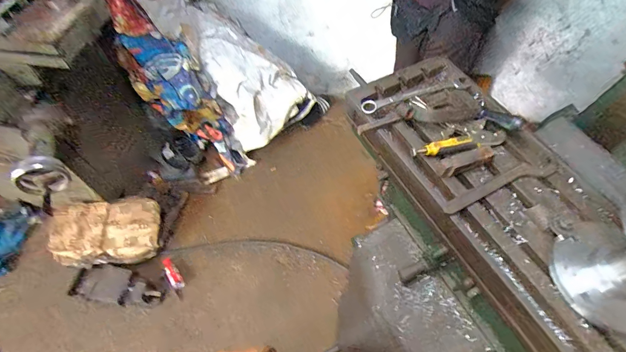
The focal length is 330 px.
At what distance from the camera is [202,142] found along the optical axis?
5.377 feet

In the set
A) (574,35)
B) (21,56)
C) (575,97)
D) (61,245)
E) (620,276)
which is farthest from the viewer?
(575,97)

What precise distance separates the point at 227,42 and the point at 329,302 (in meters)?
1.184

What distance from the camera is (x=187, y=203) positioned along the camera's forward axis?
162.1 cm

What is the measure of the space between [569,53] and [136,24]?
6.481 ft

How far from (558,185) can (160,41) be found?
1469 millimetres

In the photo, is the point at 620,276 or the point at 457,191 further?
the point at 457,191

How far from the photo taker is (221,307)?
146.0cm

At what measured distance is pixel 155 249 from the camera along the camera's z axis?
1.377 m

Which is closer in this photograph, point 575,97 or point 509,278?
point 509,278

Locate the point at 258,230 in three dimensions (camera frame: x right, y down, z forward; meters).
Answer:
(-0.262, 0.264, 1.578)

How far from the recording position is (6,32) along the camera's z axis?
2.774 feet

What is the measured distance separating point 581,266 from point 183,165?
1570mm

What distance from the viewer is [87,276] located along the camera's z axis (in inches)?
54.13

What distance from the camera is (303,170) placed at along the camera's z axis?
1.697 metres

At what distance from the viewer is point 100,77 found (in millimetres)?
1273

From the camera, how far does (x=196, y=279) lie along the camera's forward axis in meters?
1.473

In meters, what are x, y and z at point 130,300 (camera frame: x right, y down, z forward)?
(-0.764, 0.523, 1.374)

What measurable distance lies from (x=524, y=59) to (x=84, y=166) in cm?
209.7

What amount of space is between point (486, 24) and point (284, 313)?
138.6 centimetres

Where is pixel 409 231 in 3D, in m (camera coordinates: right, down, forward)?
(0.209, 0.120, 0.707)

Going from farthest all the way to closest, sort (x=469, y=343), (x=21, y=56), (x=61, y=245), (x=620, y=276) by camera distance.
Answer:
(x=61, y=245), (x=21, y=56), (x=469, y=343), (x=620, y=276)

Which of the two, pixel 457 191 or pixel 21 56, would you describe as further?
pixel 21 56
